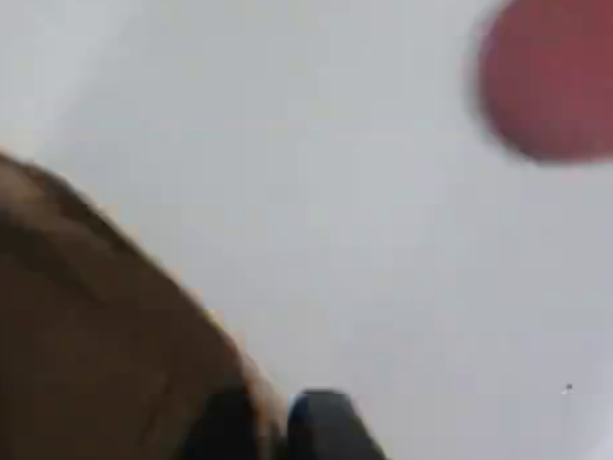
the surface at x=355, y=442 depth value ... 10.1 cm
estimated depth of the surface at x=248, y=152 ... 42.8 cm
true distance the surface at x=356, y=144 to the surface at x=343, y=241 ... 3.5 cm
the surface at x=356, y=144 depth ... 40.9 cm
